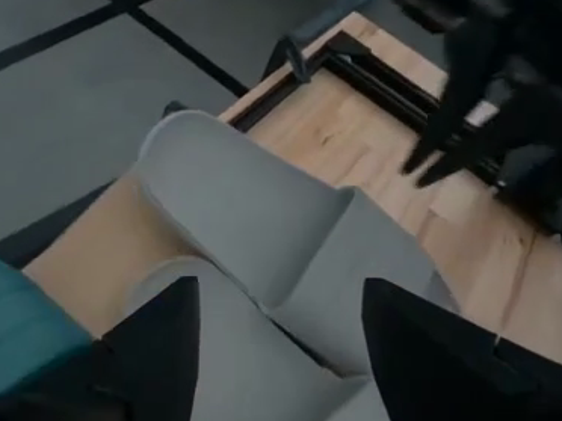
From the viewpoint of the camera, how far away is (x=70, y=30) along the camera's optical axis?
71.30 inches

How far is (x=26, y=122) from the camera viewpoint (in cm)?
150.7

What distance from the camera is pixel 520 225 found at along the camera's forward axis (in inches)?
28.27

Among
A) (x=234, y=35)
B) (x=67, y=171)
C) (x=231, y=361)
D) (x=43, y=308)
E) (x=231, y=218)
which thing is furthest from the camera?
(x=234, y=35)

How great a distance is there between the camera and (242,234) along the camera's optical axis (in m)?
0.320

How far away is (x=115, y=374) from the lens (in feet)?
0.205

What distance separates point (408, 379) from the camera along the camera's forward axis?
3.34 inches

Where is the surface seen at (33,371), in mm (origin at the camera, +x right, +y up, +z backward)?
(-112, -73, -211)

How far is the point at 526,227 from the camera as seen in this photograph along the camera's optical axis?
2.362ft

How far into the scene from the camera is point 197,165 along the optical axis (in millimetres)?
336

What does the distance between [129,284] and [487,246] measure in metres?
0.519

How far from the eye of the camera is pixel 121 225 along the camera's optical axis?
1.079 ft

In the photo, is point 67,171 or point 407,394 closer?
point 407,394

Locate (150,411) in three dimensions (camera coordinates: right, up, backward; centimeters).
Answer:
(-1.9, -2.8, -6.7)

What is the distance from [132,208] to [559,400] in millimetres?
313

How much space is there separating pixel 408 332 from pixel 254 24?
2307 millimetres

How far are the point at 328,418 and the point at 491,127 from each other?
0.180 meters

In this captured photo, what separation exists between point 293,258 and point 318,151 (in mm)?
369

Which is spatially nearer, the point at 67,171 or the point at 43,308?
the point at 43,308

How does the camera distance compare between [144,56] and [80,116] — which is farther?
[144,56]

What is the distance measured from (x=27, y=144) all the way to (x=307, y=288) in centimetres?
145.1

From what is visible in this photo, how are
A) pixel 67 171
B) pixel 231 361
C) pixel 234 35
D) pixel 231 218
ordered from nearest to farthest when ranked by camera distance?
pixel 231 361 < pixel 231 218 < pixel 67 171 < pixel 234 35

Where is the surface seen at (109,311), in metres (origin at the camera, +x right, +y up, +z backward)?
(-0.106, -0.063, -0.293)
